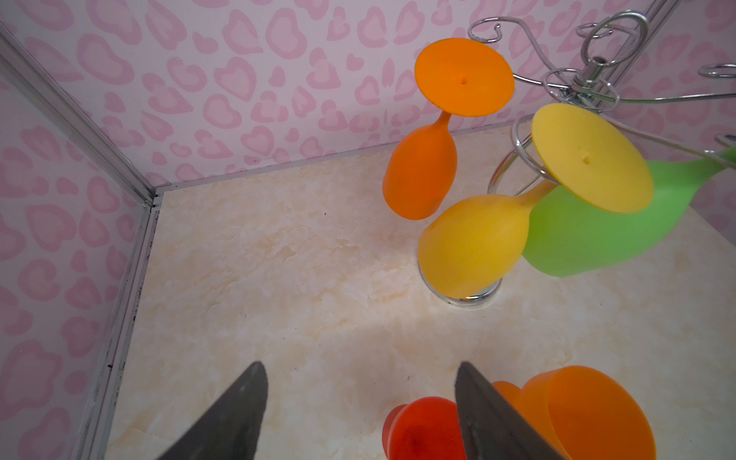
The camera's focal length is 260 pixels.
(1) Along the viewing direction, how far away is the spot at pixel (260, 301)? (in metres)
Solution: 0.458
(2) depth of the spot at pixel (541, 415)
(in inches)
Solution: 9.2
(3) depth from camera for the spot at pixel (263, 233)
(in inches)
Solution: 20.9
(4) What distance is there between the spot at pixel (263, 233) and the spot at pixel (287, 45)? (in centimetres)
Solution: 33.4
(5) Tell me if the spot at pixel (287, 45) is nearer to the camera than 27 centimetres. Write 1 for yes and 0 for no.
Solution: 0
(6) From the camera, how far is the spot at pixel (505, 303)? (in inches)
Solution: 17.5
